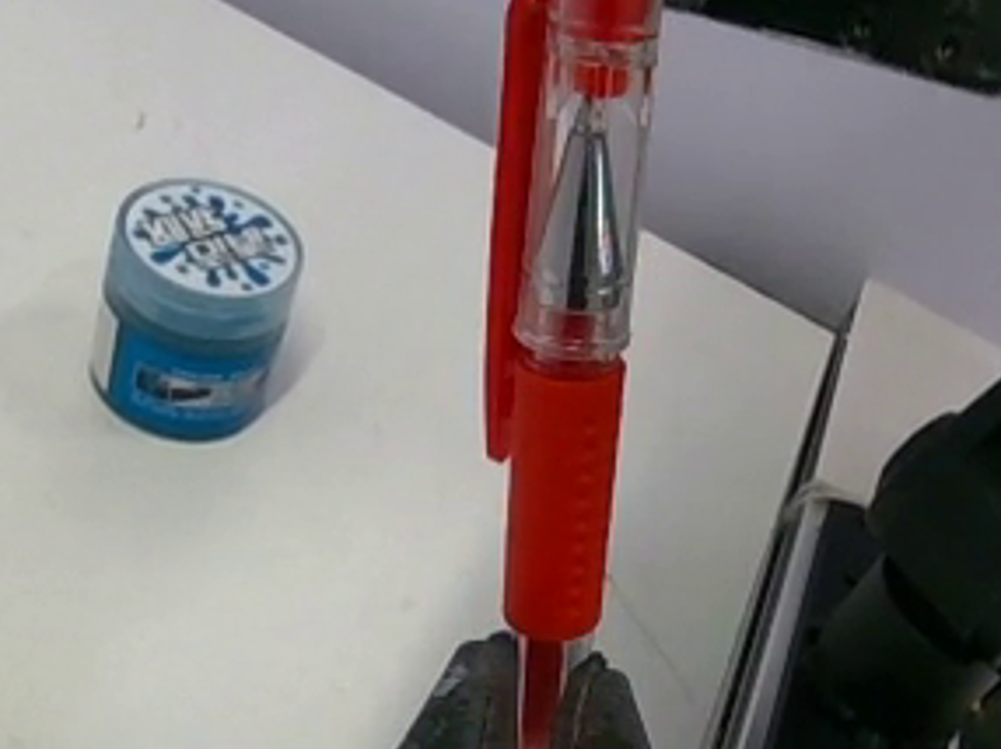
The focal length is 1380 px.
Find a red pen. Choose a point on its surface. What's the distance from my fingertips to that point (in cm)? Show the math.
Where the fingertips would meet: at (545, 695), depth ≈ 14.9 cm
Red pen: at (589, 5), depth ≈ 11.2 cm
Forward = object depth - fingertip depth = 11.2 - 14.9 = -3.7 cm
Right of the fingertips ≈ 0.5 cm
Down from the fingertips ≈ -6.0 cm
Distance = √(forward² + right² + down²) = √((-3.7)² + 0.5² + (-6.0)²) = 7.1 cm
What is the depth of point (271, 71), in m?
0.67
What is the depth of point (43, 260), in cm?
53.2
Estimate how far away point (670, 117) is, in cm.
71.6
